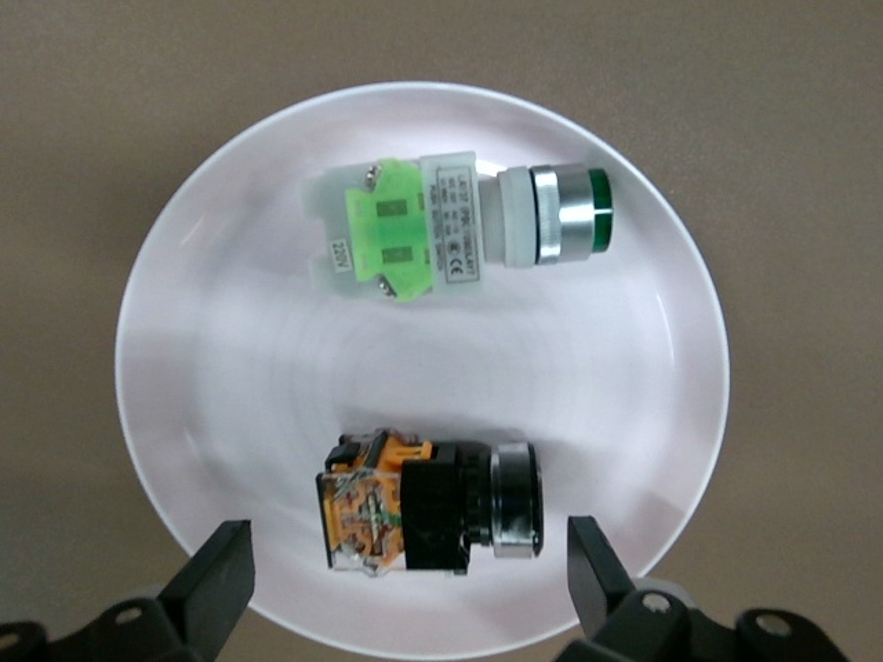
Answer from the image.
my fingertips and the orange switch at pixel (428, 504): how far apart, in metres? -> That's about 0.014m.
